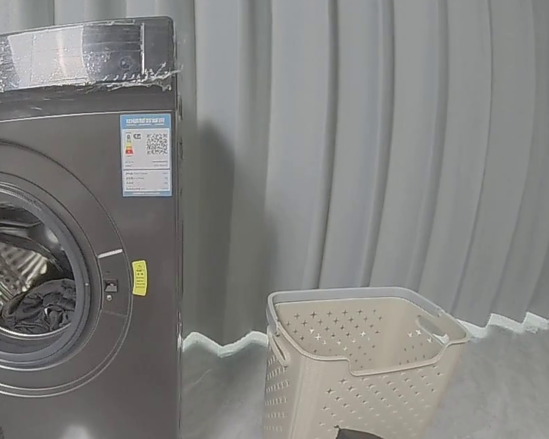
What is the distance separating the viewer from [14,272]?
71.1cm

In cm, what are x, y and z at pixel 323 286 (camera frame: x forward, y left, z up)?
(120.3, -16.7, -21.8)

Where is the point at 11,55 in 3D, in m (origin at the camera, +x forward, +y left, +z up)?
(0.366, 0.331, 0.234)

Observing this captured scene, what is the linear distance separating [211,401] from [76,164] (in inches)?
28.92

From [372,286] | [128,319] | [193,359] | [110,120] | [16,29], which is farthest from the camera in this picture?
[372,286]

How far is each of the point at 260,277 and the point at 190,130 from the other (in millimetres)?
509

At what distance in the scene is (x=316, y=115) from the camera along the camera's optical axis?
1.054 meters

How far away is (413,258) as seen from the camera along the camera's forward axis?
124.0 centimetres

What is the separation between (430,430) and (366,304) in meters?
0.398

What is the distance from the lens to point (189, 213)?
3.425 ft

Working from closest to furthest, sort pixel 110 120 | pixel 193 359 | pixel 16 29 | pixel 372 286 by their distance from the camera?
pixel 110 120
pixel 16 29
pixel 193 359
pixel 372 286

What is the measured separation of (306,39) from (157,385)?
959 mm

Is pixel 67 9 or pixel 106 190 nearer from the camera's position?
pixel 106 190

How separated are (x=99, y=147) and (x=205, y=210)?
622 millimetres

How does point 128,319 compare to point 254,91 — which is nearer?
point 128,319

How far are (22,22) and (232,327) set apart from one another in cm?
111.8

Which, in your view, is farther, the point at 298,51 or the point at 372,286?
the point at 372,286

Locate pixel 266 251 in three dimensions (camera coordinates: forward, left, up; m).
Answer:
(1.143, 0.023, -0.100)

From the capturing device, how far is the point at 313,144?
3.525ft

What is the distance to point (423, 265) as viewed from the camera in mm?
1275

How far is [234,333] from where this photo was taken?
1.140 m

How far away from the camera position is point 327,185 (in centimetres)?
112.0

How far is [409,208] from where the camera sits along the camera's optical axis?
1198 millimetres
